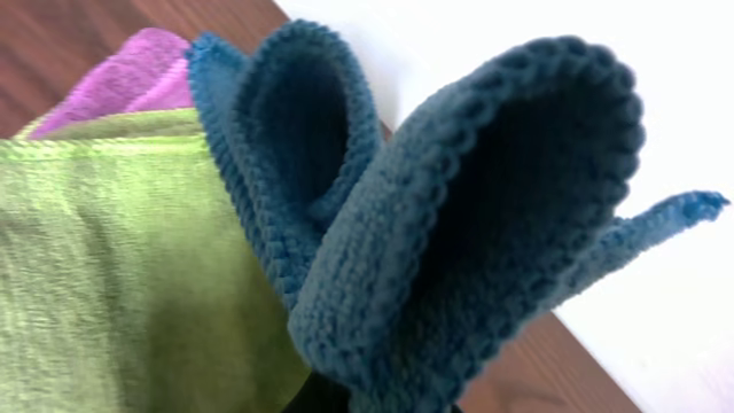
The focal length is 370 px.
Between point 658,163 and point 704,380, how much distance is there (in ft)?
0.970

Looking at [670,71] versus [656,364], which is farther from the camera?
[656,364]

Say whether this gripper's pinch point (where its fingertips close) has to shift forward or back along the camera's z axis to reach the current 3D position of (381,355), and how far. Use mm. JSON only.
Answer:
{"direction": "back", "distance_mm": 30}

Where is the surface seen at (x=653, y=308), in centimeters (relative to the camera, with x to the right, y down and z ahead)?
(26.7, 9.5, 34.8)

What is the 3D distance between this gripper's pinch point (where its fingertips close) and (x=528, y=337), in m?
0.310

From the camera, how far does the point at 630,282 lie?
33.9 cm

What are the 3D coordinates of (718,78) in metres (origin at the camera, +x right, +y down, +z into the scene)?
(0.195, -0.072, 0.206)

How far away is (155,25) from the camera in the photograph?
0.202 m

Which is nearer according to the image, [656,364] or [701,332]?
[701,332]

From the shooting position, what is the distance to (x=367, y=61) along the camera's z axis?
0.288 metres

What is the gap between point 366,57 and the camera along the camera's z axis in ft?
0.943

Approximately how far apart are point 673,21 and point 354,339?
24.4 cm

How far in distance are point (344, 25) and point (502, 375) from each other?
314 mm

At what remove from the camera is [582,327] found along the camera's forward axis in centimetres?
40.6

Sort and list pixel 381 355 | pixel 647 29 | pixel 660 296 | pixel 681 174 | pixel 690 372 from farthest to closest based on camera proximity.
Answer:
pixel 690 372
pixel 660 296
pixel 681 174
pixel 647 29
pixel 381 355

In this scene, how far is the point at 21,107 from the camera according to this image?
0.165 metres

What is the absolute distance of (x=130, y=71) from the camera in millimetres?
171

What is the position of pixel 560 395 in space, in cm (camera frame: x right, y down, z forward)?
(18.8, 18.5, 36.4)

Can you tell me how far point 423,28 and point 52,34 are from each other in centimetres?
20.9

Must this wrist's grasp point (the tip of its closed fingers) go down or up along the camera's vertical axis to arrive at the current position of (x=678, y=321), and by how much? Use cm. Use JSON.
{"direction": "down", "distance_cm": 7.4}

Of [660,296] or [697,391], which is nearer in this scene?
[660,296]

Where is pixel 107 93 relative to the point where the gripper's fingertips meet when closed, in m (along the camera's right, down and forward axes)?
(-0.116, -0.084, 0.068)

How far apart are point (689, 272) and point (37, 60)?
1.493ft

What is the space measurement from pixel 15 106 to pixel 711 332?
52.7 cm

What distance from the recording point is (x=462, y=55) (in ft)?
0.847

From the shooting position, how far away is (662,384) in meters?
0.423

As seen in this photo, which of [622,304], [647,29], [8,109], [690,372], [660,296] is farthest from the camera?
[690,372]
